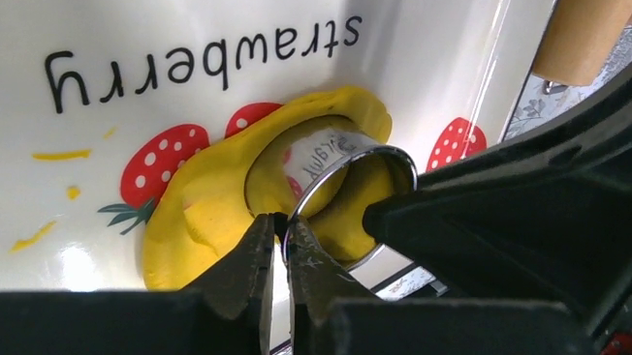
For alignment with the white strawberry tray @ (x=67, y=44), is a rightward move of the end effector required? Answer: no
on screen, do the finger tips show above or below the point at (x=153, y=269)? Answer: above
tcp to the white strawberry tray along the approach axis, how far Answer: around 0.7 cm
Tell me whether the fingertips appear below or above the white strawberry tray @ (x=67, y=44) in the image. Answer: below
